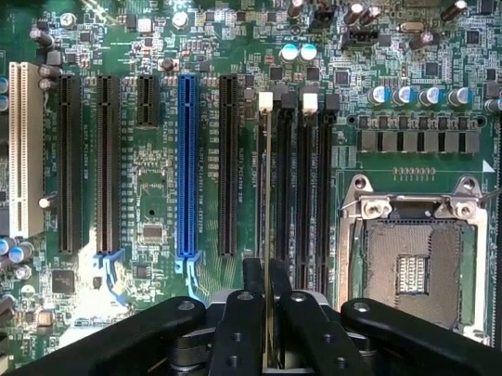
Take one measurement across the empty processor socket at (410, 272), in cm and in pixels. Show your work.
True size ≈ 4.8 cm
Opposite edges: (366, 271), (460, 274)
Size in the image = √((460 − 366)² + (274 − 271)²) = 94 px
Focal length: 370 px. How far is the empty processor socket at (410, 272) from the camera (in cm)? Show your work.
Depth = focal length × true size ÷ size in the image = 370 × 4.8 ÷ 94 = 18.9 cm
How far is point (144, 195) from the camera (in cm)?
19.1
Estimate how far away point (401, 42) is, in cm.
18.6
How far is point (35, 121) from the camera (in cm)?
18.2
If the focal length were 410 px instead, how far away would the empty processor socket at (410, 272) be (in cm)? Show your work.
Depth = focal length × true size ÷ size in the image = 410 × 4.8 ÷ 94 = 20.9 cm
